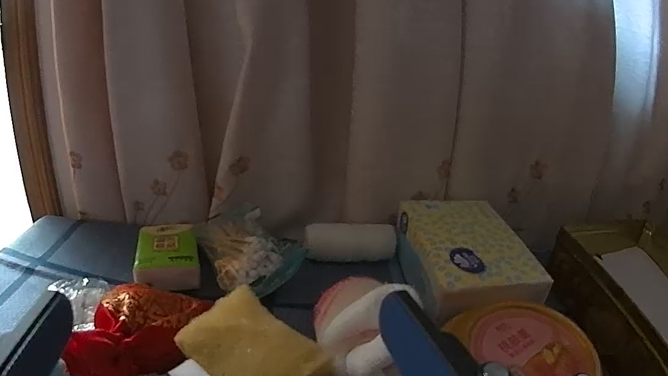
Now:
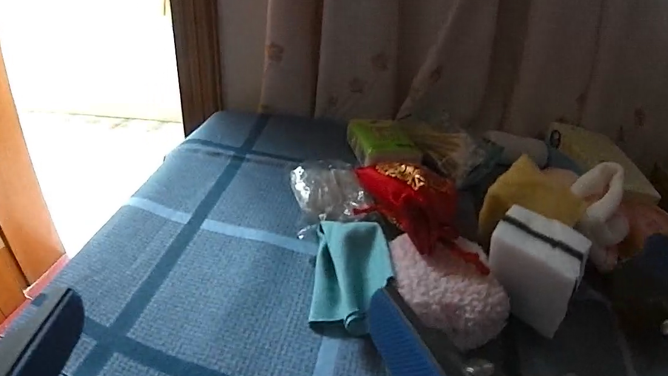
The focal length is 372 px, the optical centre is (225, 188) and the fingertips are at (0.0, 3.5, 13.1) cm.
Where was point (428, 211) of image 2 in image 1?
[122, 348]
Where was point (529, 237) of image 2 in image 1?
out of view
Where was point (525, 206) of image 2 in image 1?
[203, 363]
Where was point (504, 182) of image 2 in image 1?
[196, 326]
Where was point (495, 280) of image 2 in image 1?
out of view
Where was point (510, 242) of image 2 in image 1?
out of view
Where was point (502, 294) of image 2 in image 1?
out of view
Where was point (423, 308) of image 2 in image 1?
out of view
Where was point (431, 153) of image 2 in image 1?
[216, 263]
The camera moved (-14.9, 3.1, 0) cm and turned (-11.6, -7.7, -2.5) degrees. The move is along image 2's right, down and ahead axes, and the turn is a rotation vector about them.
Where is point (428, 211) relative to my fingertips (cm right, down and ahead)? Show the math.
In image 1: (122, 348)
Lens distortion: too large to triangulate
Depth ~ 19.6 cm
Right of the camera ~ 12.0 cm
Down from the camera ~ 1.3 cm
Offset = (right, down, depth) - fingertips = (12.0, 1.3, 19.6) - (0.0, 3.5, 13.1) = (12.0, -2.2, 6.5) cm
Would closing now pinch that exact spot? no
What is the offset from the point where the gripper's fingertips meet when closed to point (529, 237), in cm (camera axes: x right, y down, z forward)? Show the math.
In image 1: out of view, so can't triangulate
Depth ~ 13.3 cm
Right of the camera ~ 14.5 cm
Down from the camera ~ 2.4 cm
Offset = (right, down, depth) - fingertips = (14.5, 2.4, 13.3) - (0.0, 3.5, 13.1) = (14.5, -1.1, 0.2) cm
Would closing now pinch that exact spot? no
